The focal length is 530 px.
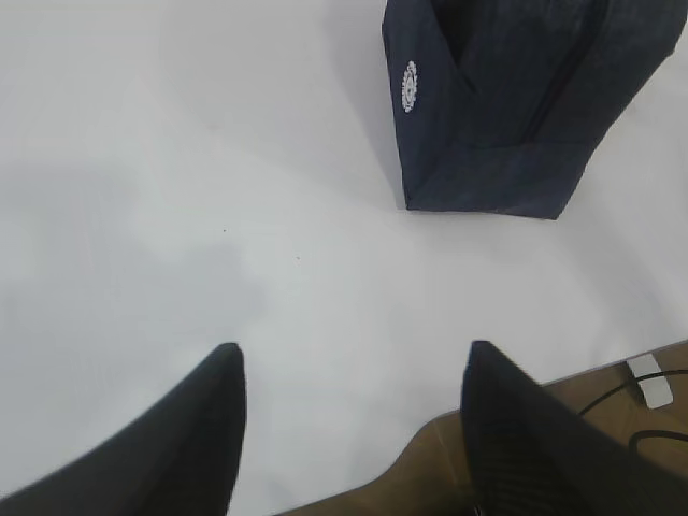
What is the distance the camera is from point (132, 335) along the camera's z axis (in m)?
0.343

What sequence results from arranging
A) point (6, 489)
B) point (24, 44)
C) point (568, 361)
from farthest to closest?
point (24, 44) → point (568, 361) → point (6, 489)

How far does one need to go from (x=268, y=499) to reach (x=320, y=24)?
1.297 ft

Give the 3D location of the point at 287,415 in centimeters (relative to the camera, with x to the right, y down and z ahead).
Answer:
(-3.5, 10.8, 32.9)

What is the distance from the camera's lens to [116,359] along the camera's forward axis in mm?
336

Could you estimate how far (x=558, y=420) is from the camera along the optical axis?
0.085 meters

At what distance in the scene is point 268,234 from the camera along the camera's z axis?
15.17 inches

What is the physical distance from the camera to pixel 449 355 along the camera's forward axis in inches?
14.03

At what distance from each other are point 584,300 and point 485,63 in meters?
0.195

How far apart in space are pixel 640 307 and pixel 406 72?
239 mm

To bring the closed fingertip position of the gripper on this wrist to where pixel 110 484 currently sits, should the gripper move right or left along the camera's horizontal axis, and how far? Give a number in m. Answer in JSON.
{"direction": "left", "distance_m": 0.032}

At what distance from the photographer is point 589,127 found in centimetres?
32.7

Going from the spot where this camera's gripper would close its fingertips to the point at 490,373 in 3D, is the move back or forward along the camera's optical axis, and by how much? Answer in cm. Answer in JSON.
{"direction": "back", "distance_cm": 2.0}

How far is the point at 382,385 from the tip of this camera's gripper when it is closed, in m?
0.233

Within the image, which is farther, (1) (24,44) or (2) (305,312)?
(1) (24,44)

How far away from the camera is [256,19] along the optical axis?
1.597ft

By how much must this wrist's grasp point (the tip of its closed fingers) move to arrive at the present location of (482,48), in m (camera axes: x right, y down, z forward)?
(0.070, -0.133, 0.161)

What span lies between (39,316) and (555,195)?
36.1 cm

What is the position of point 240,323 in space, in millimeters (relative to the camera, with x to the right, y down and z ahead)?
(-70, 55, 353)

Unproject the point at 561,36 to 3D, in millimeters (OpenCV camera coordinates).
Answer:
(110, -104, 270)

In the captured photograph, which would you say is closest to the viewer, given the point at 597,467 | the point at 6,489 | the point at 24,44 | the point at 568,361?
the point at 597,467

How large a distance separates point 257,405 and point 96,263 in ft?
0.487

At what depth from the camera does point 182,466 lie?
7.8 cm

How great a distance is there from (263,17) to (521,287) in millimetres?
330

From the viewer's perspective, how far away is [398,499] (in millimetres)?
313

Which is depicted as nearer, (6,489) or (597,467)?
(597,467)

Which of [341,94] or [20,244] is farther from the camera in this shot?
[341,94]
